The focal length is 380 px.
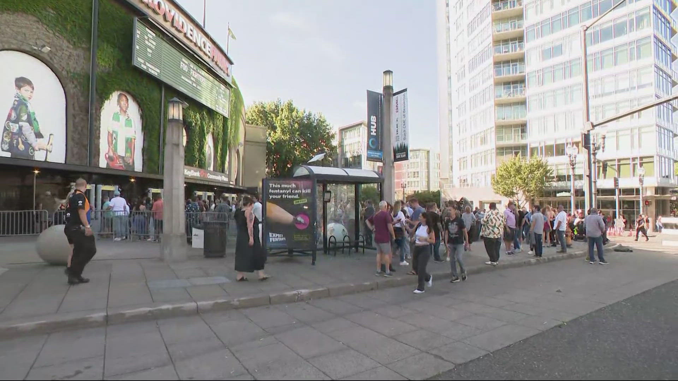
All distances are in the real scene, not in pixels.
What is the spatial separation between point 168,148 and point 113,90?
1140cm

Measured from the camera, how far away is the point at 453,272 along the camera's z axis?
8617 millimetres

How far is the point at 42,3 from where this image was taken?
50.6 ft

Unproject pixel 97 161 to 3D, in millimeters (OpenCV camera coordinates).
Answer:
(-11294, -1380, 17688)

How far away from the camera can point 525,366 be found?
4.01 metres

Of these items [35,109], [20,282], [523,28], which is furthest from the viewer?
[523,28]

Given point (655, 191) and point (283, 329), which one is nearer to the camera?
point (283, 329)

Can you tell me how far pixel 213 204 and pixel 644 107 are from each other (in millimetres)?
21656

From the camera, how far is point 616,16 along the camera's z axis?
3684 cm

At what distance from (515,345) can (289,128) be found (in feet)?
141

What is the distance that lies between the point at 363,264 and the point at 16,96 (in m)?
15.2

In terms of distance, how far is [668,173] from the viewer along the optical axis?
1447 inches

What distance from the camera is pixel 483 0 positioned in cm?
4856

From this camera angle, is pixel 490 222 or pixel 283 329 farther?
pixel 490 222

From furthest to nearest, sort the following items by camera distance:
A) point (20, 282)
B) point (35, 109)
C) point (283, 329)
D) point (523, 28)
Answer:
point (523, 28), point (35, 109), point (20, 282), point (283, 329)

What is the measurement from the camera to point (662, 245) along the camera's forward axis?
18406 mm

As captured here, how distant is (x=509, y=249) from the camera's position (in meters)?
13.2

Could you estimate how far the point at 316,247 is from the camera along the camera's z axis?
33.9 feet

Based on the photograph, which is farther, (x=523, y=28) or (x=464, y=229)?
(x=523, y=28)

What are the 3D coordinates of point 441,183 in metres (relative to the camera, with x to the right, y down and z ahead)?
(16.87, -1.19, 62.16)

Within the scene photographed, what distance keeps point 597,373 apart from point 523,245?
43.9 feet

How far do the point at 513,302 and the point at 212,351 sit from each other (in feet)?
17.1

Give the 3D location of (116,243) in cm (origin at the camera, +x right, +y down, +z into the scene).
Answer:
(-753, 178, 1276)
